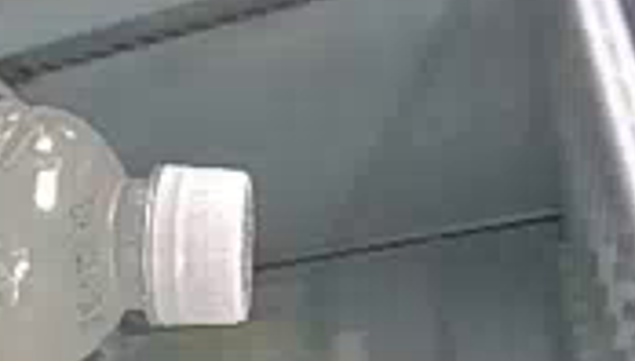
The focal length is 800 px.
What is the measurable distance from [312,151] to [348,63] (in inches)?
3.43

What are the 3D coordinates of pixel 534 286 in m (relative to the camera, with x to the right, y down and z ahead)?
(0.159, 0.079, 0.604)

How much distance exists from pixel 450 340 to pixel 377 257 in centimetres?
8.4

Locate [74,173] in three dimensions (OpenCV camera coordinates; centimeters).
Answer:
(-4.4, -0.1, 14.0)

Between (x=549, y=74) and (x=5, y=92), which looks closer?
(x=5, y=92)

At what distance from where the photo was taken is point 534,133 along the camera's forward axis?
0.495 m

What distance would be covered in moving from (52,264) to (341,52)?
300mm

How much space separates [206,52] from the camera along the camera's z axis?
0.410 m

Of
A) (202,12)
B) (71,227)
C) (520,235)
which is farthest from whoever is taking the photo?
(520,235)

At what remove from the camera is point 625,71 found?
26.5cm

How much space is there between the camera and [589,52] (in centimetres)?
27.0

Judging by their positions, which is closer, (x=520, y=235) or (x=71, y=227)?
(x=71, y=227)

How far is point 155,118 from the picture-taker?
17.92 inches

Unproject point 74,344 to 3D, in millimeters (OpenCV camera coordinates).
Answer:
(-46, 31, 144)

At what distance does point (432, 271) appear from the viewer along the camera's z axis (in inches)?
24.77

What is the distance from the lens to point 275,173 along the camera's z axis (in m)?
0.515

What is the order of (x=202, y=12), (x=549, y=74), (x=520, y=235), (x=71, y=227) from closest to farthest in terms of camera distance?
(x=71, y=227) < (x=202, y=12) < (x=549, y=74) < (x=520, y=235)

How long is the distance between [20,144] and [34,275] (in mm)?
24

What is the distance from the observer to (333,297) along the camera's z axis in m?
0.642

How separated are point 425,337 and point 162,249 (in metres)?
0.491

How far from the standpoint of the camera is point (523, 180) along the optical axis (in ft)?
1.780

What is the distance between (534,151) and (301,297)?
0.753 ft
